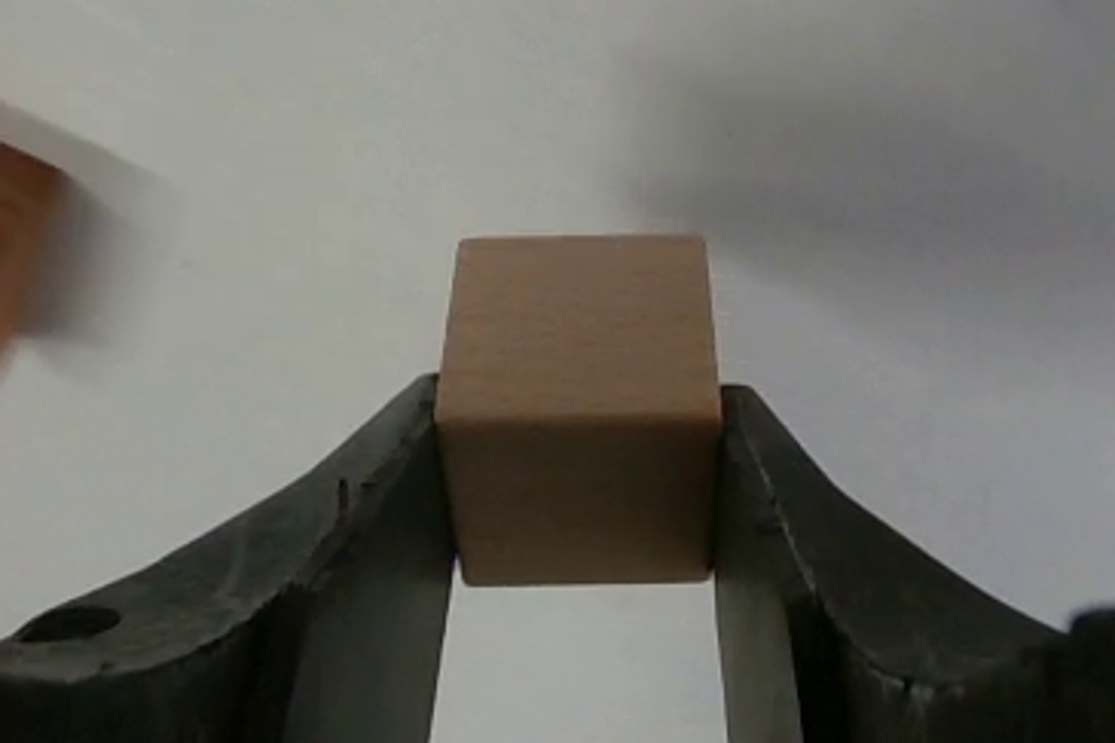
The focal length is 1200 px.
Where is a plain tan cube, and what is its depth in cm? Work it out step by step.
Pixel: (581, 371)
Edge pixels: (575, 240), (582, 583)
Size in pixels = sqrt((582 - 575)**2 + (583 - 240)**2) = 343 px
True size ~ 4.1 cm
Distance from the camera = focal length * true size / size in pixels = 1200 * 4.1 / 343 = 14.3 cm
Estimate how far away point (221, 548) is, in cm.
9.1
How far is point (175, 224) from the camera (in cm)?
20.0
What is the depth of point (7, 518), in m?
0.250
